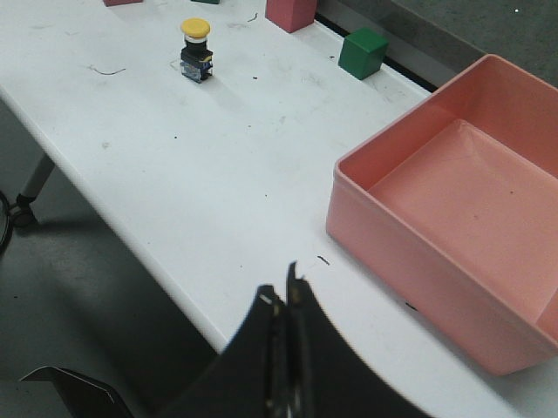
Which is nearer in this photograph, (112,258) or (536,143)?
(536,143)

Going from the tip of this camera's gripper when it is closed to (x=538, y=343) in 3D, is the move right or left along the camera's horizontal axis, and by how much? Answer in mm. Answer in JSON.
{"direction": "right", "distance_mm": 193}

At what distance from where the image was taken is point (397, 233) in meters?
0.376

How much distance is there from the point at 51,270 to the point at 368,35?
1.024 m

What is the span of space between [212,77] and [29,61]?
0.243 metres

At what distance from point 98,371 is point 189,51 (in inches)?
32.40

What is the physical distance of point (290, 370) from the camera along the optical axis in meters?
0.098

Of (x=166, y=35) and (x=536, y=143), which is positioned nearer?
(x=536, y=143)

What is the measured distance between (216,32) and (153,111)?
0.207m

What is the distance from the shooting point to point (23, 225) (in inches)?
49.31

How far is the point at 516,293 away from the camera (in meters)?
0.447

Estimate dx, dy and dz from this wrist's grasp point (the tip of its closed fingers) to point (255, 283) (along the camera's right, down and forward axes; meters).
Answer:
(-0.023, 0.052, 0.307)

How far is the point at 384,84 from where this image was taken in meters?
0.649

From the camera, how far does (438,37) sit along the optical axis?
59.2 cm

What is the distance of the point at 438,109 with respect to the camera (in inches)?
20.34

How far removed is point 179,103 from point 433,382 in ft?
1.432

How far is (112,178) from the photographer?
48.0 cm

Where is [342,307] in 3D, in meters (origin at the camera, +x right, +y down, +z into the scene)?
(0.064, 0.106, 0.418)

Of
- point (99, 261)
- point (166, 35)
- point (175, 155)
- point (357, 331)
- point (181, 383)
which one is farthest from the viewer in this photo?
point (99, 261)

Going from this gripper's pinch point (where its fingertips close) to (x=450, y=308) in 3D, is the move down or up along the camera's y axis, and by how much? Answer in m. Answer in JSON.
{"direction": "down", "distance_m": 0.065}

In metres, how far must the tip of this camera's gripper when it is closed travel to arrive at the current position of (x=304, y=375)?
0.044

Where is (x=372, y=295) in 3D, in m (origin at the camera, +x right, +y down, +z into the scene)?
(0.096, 0.097, 0.429)

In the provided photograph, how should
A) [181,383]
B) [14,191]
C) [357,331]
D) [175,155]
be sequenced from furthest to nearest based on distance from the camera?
1. [14,191]
2. [181,383]
3. [175,155]
4. [357,331]

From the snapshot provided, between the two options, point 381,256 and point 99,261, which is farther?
point 99,261

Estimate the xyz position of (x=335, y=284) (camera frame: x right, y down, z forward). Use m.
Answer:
(0.059, 0.086, 0.433)

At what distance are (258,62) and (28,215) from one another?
0.955m

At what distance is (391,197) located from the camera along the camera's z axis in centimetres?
50.7
